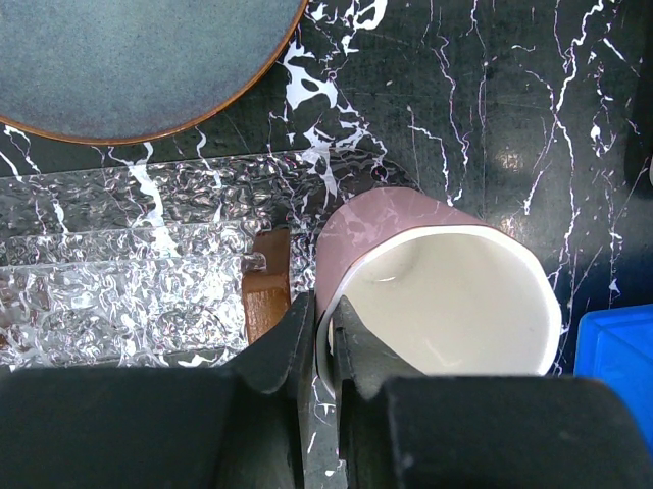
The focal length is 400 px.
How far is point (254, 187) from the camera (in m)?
0.225
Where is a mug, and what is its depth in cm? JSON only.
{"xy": [456, 295], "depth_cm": 19.2}
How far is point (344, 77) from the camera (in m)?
0.213
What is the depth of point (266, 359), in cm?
8.2
